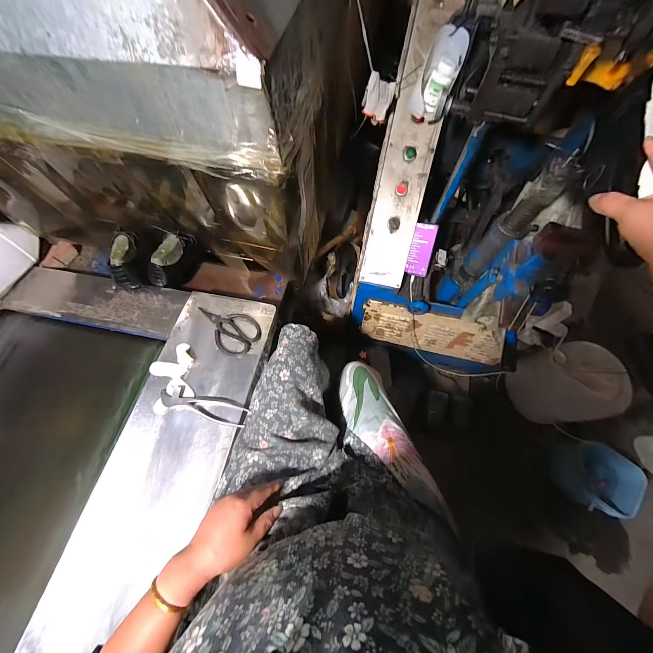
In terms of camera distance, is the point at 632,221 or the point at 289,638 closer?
the point at 289,638

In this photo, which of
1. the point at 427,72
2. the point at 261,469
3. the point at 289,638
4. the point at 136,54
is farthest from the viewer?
the point at 427,72

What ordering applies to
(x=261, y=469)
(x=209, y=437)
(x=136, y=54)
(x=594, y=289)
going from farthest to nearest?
1. (x=594, y=289)
2. (x=209, y=437)
3. (x=261, y=469)
4. (x=136, y=54)

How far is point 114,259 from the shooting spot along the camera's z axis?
0.678 metres

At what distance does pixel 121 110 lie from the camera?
43.7 centimetres

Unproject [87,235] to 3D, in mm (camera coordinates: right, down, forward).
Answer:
(-681, -259, 801)

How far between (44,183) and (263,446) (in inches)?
30.57

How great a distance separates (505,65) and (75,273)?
1170 mm

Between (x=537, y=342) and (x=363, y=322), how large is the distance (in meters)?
0.545

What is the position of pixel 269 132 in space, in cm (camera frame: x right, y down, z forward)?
(-8.5, -29.2, 42.2)

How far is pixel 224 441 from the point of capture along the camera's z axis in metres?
0.551

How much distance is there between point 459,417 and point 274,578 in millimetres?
1161

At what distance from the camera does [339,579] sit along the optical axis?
236 millimetres

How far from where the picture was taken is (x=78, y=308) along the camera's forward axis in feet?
2.296

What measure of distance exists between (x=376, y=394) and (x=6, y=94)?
0.852m

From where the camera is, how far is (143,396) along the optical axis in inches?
22.97

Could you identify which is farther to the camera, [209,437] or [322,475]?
[209,437]

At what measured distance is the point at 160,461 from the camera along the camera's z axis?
1.802ft

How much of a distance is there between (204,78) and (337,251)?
2.744ft

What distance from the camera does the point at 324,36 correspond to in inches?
21.77

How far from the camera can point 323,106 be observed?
0.621m

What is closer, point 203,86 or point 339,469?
point 203,86

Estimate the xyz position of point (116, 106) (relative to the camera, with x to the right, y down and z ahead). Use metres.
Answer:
(-0.324, -0.340, 0.434)
